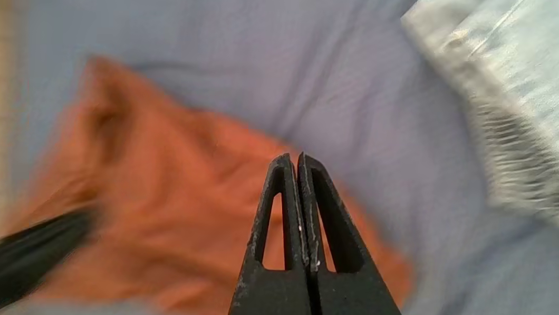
Q1. Is it the point at (x=470, y=236) or the point at (x=235, y=87) that's closer to the camera?
A1. the point at (x=470, y=236)

Q2. Tell me how far into the scene the point at (x=312, y=296) sits, measured from the camera.
A2. 7.8 cm

Q3. ok so the point at (x=161, y=25) and the point at (x=142, y=89), which one is further away from the camera in this shot
A3. the point at (x=161, y=25)

Q4. Distance, the point at (x=470, y=236) to the point at (x=235, y=87)?
A4. 26.7 cm

Q5. Is distance camera to the point at (x=253, y=274) smaller than 20 cm? (yes/no)
A5. yes

Q6. Check whether the distance from the camera to the point at (x=228, y=75) exceeds 17 cm. (yes/no)
A6. yes

